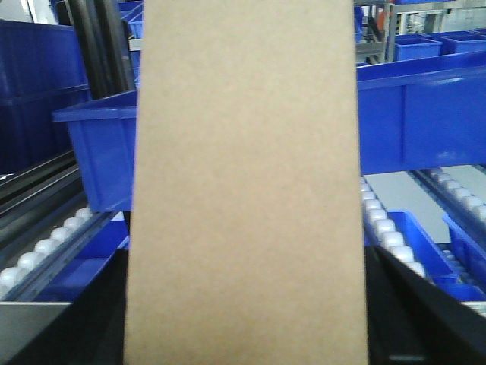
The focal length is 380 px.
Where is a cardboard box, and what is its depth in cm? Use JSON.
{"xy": [247, 175], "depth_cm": 7.9}
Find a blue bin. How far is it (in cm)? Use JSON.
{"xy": [425, 114], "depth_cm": 60.3}
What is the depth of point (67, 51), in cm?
102.9
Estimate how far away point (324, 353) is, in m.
0.077
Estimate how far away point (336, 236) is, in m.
0.077
